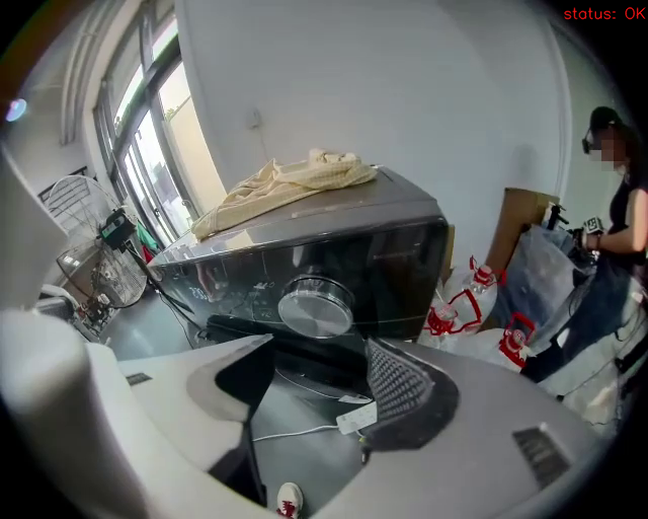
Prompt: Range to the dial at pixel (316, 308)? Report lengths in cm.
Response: ~11.0 cm

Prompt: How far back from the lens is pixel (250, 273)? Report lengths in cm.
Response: ~12.6 cm

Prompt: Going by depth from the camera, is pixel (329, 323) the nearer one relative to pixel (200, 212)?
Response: yes

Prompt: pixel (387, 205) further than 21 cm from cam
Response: no

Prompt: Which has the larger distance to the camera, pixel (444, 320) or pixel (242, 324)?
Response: pixel (444, 320)

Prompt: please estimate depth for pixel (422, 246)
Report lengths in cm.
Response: ~8.8 cm

